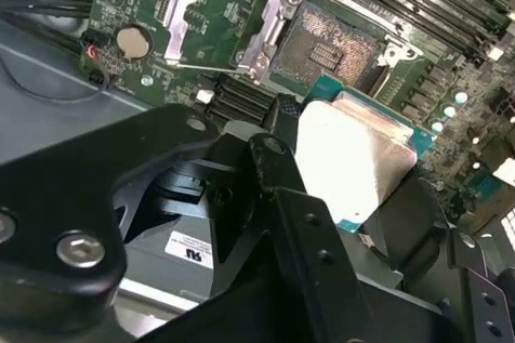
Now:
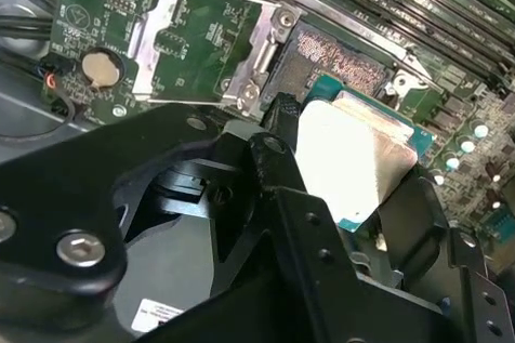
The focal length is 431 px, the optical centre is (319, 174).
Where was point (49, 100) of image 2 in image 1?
[85, 71]
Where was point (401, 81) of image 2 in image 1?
[391, 53]
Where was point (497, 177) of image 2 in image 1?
[476, 140]
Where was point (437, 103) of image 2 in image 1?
[423, 73]
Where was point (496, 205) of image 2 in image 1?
[476, 165]
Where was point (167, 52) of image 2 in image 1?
[190, 28]
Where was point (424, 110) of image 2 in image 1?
[412, 80]
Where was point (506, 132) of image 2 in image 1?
[484, 100]
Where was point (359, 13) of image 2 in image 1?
out of view
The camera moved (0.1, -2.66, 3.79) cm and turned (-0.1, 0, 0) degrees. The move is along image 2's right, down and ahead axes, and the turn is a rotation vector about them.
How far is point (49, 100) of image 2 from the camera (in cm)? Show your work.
Match in image 1: (85, 71)
Lens distortion: small
With the camera's turn undone = (85, 71) rotated by (0.1, 0, 0) degrees = (85, 70)
Parallax in x = 85 - 49 = 36 px
Pixels from centre = 85 - 319 = -234 px
Depth = (focal length * move right - pixels from centre * move ahead) / parallax = (431 * 0.1 - (-234) * 3.79) / 36 = (43.1 - (-886.86)) / 36 = 929.96 / 36 = 25.8 cm
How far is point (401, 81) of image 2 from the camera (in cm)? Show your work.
Match in image 1: (391, 53)
Lens distortion: small
With the camera's turn undone = (391, 53) rotated by (0.1, 0, 0) degrees = (391, 52)
Parallax in y = 52 - 81 = -29 px
Pixels from centre = 52 - 174 = -122 px
Depth = (focal length * move down - pixels from centre * move ahead) / parallax = (431 * (-2.66) - (-122) * 3.79) / (-29) = (-1146.46 - (-462.38)) / (-29) = -684.08 / (-29) = 23.6 cm
